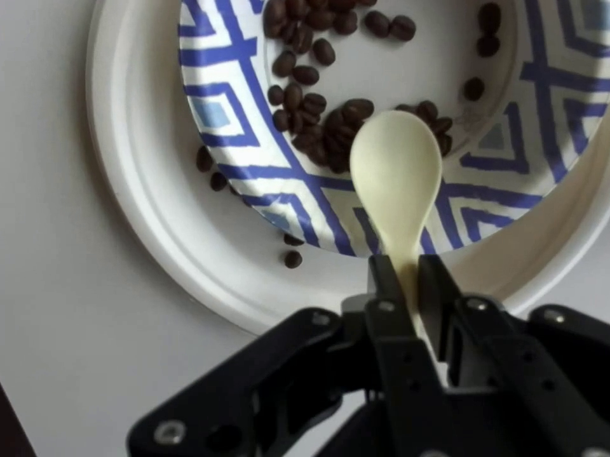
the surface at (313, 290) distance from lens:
25 cm
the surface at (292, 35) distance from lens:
19 cm
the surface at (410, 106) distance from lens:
19 cm
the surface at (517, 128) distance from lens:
18 cm
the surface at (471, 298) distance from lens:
13 cm
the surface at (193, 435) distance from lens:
8 cm
